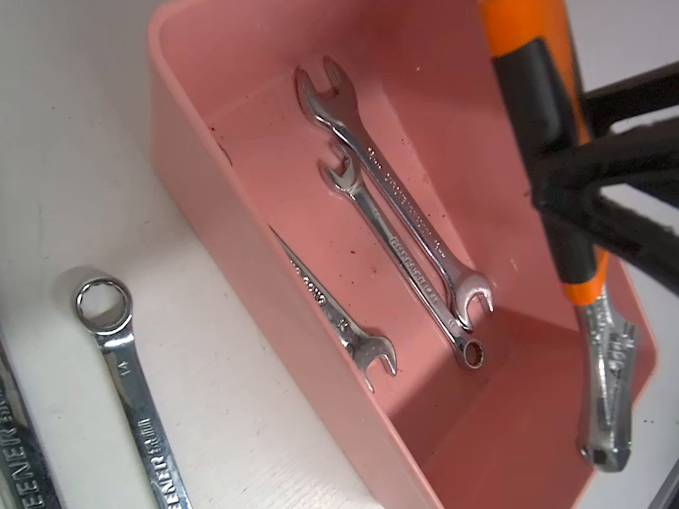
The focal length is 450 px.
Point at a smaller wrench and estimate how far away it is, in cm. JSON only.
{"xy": [346, 182], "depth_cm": 24.1}
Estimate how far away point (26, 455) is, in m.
0.168
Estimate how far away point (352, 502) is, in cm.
23.9
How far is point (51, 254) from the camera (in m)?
0.177
